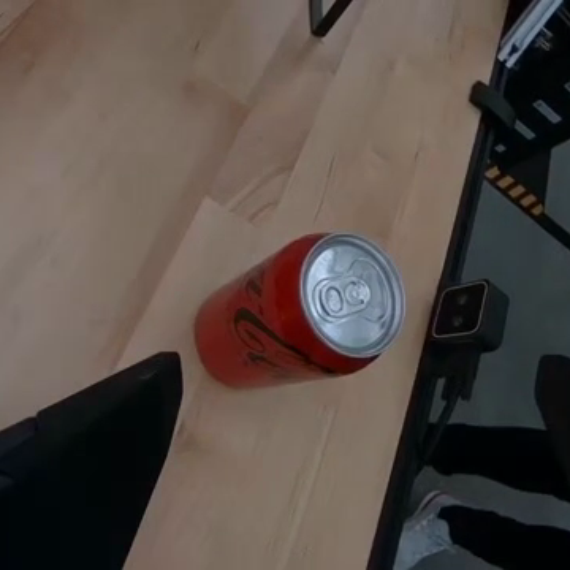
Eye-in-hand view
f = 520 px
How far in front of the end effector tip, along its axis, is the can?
Around 9.3 cm.

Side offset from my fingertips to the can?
Left: 1.8 cm.

